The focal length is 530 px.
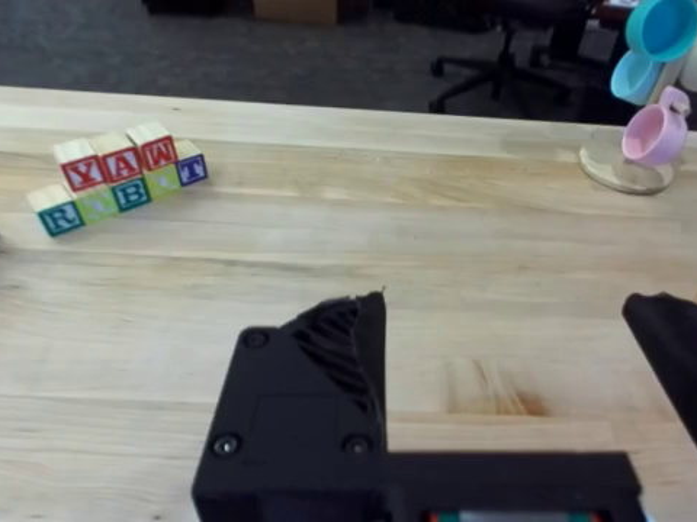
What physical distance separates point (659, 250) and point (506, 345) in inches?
8.27

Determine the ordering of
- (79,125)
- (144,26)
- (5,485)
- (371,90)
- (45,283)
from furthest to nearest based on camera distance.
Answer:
(144,26) → (371,90) → (79,125) → (45,283) → (5,485)

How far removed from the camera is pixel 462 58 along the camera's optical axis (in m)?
2.43

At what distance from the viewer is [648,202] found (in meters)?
0.55

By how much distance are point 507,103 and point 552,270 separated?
1.92m

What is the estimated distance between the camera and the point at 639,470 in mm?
311

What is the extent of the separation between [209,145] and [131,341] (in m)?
0.29

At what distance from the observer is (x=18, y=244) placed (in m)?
0.51

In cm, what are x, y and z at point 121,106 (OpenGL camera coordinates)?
(-28.0, 19.1, -67.8)

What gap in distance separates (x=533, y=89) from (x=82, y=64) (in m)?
2.00

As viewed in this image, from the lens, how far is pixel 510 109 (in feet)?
7.03

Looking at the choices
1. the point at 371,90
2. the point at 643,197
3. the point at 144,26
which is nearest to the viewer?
the point at 643,197

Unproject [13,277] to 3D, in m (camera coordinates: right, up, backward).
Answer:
(-0.284, -0.014, -0.472)

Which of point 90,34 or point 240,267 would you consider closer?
point 240,267

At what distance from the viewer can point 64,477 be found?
1.076ft

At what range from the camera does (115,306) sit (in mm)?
434

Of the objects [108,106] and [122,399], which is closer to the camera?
[122,399]

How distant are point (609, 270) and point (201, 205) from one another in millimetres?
393

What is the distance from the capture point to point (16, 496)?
1.046ft

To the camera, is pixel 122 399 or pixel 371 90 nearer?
pixel 122 399

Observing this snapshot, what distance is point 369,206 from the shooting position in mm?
562

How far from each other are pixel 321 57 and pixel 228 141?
6.944 feet

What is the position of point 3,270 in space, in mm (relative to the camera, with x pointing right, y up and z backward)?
(-297, -8, -480)
